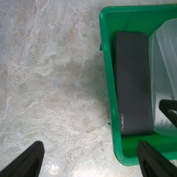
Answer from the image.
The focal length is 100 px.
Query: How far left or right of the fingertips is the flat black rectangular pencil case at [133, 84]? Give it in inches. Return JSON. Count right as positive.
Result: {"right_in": 3.3}
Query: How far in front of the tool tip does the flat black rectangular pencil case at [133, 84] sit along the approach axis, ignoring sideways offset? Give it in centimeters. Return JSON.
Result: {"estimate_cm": 11.6}
